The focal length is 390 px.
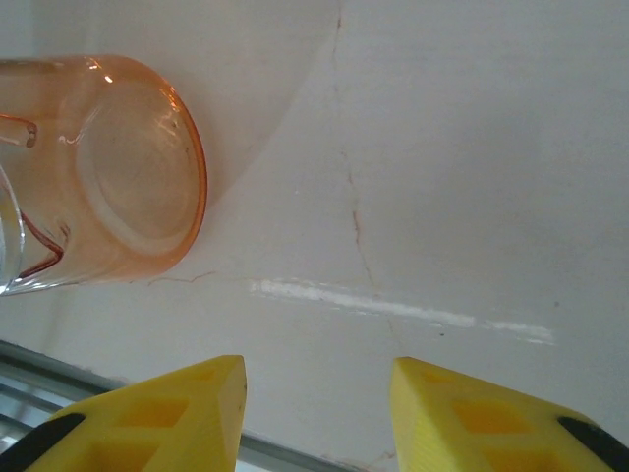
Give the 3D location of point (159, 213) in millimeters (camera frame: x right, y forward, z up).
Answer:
(-71, 179, 10)

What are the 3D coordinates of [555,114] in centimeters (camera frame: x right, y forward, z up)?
(7.7, 12.2, 3.9)

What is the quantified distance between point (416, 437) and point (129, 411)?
2.08 inches

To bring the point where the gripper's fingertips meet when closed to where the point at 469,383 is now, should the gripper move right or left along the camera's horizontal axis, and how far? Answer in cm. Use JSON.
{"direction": "right", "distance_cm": 2.9}

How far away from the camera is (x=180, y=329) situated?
0.685ft

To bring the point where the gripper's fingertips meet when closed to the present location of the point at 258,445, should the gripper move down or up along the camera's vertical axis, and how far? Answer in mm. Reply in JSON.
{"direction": "down", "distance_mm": 79}

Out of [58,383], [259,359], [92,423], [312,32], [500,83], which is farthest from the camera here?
[58,383]

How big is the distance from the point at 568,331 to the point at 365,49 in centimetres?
12.4

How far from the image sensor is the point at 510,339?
0.466 feet

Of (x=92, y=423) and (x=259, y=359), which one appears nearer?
(x=92, y=423)

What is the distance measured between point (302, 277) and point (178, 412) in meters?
0.104

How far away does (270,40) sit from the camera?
0.504 feet

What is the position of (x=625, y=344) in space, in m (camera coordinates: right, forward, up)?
(0.104, 0.128, -0.036)

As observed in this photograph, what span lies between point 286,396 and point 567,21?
0.608 feet

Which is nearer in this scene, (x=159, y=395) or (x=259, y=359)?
(x=159, y=395)

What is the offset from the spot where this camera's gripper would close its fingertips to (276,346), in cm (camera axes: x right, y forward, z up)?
(-1.9, 9.1, -1.9)

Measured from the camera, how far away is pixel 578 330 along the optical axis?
13.2 centimetres

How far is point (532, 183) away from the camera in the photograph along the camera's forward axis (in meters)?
0.128

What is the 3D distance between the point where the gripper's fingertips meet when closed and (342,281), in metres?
0.072

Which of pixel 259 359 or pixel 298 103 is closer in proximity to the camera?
pixel 298 103

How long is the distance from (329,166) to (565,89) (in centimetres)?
8.3

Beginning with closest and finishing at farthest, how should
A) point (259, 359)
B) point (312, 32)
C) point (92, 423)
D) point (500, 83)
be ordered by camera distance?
point (92, 423) < point (500, 83) < point (312, 32) < point (259, 359)

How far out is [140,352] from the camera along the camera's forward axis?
226 mm

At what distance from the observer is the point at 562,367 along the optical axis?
137 millimetres

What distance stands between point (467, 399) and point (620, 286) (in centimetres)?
9.1

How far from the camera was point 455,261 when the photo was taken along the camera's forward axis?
14.4 centimetres

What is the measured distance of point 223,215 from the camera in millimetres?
181
